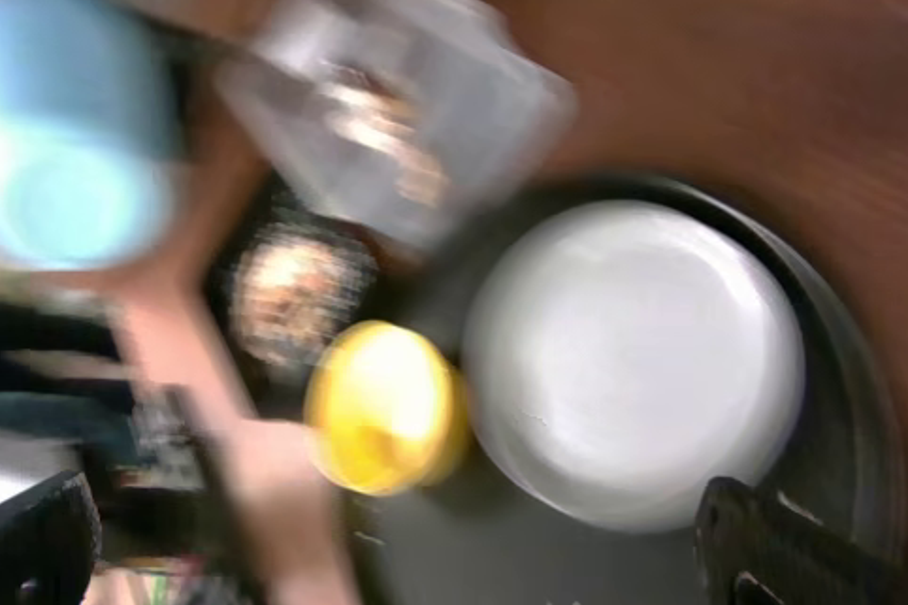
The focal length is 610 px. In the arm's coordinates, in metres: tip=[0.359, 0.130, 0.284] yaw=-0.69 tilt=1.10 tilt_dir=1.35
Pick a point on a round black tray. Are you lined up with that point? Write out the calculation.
Round black tray: at (470, 553)
Going straight down, the gripper lands at: (798, 575)
Gap right in the image ≈ -0.189 m
Gap up in the image ≈ 0.019 m
Image right, in the arm's axes = (cos(yaw), sin(yaw)) = (cos(-0.69), sin(-0.69)) = (0.771, -0.637)
Image up, in the arm's axes = (-sin(yaw), cos(yaw)) = (0.637, 0.771)
Move = gap right × image right + gap up × image up = -0.189 × (0.771, -0.637) + 0.019 × (0.637, 0.771) = (-0.134, 0.135) m
New position = tip + move = (0.359, 0.130) + (-0.134, 0.135) = (0.225, 0.265) m
Distance to move = √((-0.134)² + 0.135²) = 0.190 m
Lined up (within 0.02 m)? 0.190 ≥ 0.02, so no
